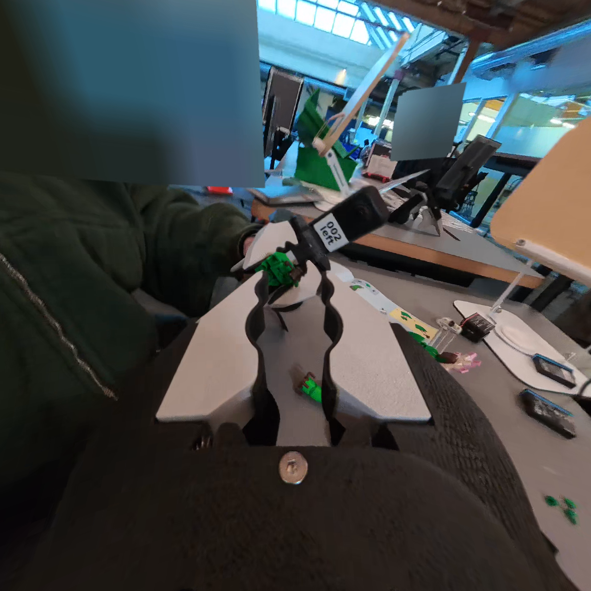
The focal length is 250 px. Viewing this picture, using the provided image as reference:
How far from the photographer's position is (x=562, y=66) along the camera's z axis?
404.7 centimetres

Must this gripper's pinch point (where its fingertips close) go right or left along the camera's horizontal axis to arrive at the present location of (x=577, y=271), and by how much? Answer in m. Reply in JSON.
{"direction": "right", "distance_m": 0.435}

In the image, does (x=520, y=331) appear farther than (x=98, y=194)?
Yes

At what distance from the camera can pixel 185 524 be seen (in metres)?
0.043

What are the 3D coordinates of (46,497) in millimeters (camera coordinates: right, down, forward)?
(-208, 169, 208)

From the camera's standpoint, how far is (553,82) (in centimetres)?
417.2

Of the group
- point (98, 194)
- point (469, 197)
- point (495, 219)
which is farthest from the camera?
point (469, 197)

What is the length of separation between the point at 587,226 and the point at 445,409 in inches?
21.74

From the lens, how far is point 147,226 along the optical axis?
33.2cm

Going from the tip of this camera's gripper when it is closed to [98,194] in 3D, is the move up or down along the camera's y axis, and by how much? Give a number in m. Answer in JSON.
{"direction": "up", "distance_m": 0.083}

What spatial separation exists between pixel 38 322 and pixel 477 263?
29.89 inches

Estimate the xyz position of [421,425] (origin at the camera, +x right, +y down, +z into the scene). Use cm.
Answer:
(3.1, 3.2, 6.2)

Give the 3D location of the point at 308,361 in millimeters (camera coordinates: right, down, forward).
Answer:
(17, 86, 323)

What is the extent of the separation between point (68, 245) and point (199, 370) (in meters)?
0.191

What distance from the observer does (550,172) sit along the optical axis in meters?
0.434

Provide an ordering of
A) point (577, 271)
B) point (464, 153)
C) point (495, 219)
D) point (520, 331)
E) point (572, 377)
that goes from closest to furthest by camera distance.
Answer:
point (577, 271), point (572, 377), point (495, 219), point (520, 331), point (464, 153)

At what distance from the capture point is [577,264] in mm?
384

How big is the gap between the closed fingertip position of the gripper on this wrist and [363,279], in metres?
0.418

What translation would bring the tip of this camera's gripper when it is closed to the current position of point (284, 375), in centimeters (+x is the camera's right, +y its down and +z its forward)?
(-1.3, 11.0, 14.3)

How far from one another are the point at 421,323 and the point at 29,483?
52.2cm

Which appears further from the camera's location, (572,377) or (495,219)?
(495,219)

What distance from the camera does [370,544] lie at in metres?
0.041

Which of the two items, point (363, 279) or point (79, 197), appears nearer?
point (79, 197)

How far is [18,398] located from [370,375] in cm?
24.6

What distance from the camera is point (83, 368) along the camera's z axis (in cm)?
21.8

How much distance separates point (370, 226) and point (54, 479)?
0.369 metres

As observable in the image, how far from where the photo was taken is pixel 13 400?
0.173m
